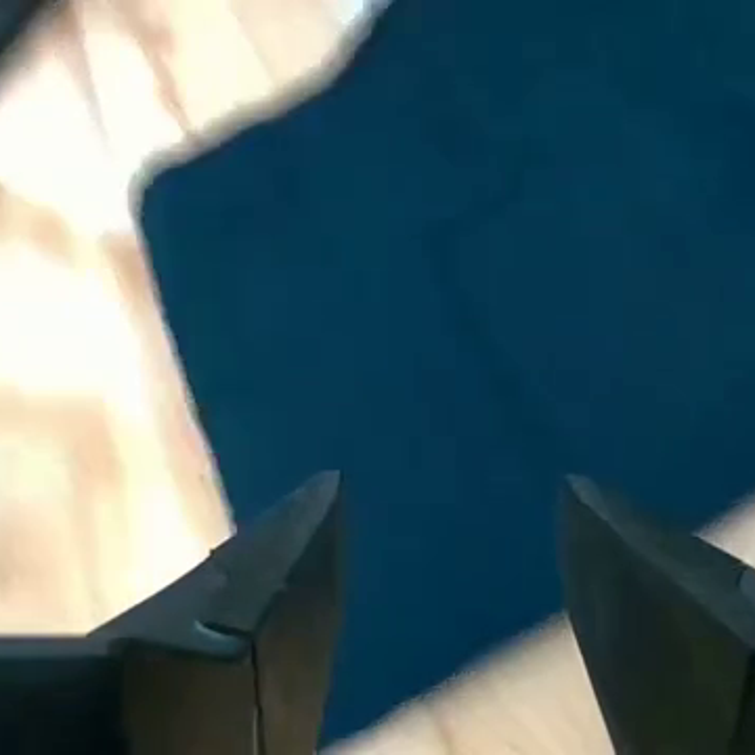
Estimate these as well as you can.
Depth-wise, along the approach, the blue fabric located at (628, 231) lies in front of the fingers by 99 mm.
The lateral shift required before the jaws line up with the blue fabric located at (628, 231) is 56 mm right.
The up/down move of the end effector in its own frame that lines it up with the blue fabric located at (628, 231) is 27 mm up.
